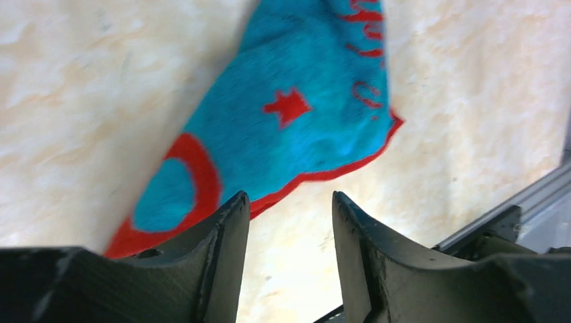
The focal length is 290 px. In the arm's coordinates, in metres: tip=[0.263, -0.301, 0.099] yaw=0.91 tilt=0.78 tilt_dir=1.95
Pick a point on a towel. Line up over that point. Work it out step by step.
Towel: at (294, 121)
Spot straight below the gripper: (260, 178)
Gap right in the picture ~ 0.023 m
Gap up in the picture ~ 0.036 m
Picture right, in the arm's axes = (cos(yaw), sin(yaw)) = (cos(0.91), sin(0.91)) = (0.614, 0.790)
Picture up, in the arm's axes = (-sin(yaw), cos(yaw)) = (-0.790, 0.614)
Move = gap right * picture right + gap up * picture up = 0.023 * (0.614, 0.790) + 0.036 * (-0.790, 0.614) = (-0.014, 0.040) m
New position = tip + move = (0.263, -0.301) + (-0.014, 0.040) = (0.249, -0.261) m
Distance to move = sqrt((-0.014)**2 + 0.040**2) = 0.042 m
Lined up before the move (within 0.02 m)? 0.042 >= 0.02, so no
